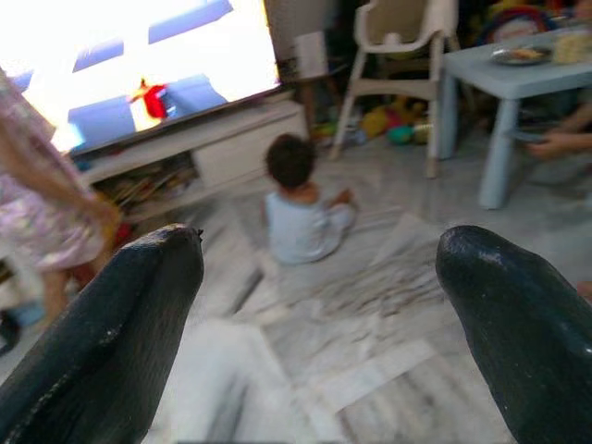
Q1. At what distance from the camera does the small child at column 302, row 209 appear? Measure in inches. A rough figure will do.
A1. 45 inches.

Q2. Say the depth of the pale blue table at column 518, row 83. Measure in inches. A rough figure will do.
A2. About 43 inches.

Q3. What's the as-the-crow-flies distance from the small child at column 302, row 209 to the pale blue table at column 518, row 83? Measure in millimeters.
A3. Estimated: 735 millimeters.

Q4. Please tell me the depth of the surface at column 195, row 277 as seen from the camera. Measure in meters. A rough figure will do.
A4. About 0.10 meters.

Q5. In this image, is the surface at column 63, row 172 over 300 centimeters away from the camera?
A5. No.

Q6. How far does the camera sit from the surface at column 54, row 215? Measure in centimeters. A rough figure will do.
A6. About 103 centimeters from the camera.

